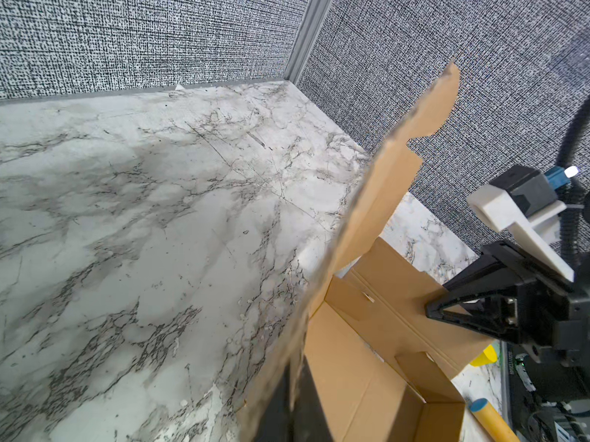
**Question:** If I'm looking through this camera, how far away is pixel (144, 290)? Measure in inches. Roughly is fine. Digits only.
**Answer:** 9

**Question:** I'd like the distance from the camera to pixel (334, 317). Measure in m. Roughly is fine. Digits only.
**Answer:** 0.31

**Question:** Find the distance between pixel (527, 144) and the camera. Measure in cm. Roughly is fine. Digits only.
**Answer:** 55

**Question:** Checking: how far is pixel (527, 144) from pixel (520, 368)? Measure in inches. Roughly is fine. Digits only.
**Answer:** 17

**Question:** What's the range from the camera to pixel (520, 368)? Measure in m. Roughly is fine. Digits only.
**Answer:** 0.41

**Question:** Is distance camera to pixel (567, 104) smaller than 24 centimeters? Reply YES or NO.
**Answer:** NO

